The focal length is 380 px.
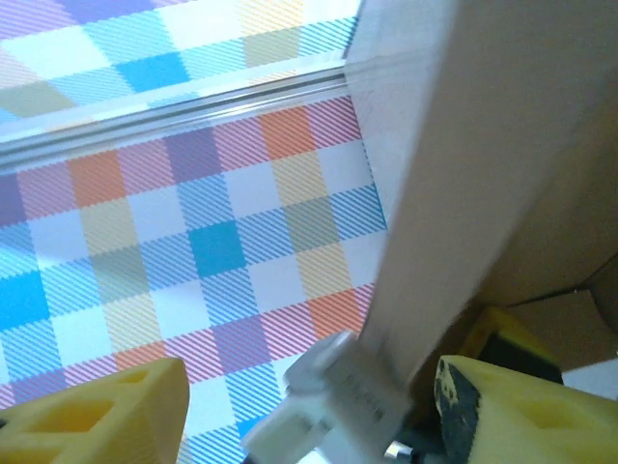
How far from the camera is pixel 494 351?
0.172 m

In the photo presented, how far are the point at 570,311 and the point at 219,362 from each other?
0.570m

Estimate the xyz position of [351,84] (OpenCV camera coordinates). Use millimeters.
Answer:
(78, -245, 625)

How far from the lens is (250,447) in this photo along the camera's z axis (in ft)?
0.520

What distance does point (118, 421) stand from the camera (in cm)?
6.5

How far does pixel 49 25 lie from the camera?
40.5 cm

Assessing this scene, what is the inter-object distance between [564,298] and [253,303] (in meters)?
0.524

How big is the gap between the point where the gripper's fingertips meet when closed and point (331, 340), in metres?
0.060

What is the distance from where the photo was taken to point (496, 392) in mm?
71

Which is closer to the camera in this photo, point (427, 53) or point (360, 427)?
point (360, 427)

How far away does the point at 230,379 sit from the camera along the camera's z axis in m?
0.663

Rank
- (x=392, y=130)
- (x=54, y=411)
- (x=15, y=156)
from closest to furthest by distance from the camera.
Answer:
(x=54, y=411) < (x=392, y=130) < (x=15, y=156)

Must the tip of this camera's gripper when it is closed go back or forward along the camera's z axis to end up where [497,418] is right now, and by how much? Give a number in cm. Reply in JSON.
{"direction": "back", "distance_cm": 2.7}

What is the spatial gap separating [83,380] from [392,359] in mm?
670

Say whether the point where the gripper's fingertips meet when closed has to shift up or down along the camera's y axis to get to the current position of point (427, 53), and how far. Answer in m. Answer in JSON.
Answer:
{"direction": "up", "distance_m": 0.212}

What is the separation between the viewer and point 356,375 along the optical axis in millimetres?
144

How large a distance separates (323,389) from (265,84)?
0.623 m

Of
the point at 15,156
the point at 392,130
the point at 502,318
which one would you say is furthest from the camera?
the point at 15,156

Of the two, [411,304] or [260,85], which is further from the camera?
[260,85]

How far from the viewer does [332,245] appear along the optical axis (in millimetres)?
691

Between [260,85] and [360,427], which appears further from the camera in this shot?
[260,85]

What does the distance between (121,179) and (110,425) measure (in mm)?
686

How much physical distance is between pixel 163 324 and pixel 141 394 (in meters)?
0.639

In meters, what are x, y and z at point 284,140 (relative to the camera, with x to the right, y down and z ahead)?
(-0.037, -0.170, 0.697)

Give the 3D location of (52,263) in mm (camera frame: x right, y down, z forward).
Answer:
(-439, 52, 656)

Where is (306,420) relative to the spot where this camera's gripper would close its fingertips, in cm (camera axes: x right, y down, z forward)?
(-0.1, 4.0, 5.9)

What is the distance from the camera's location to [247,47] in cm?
54.5
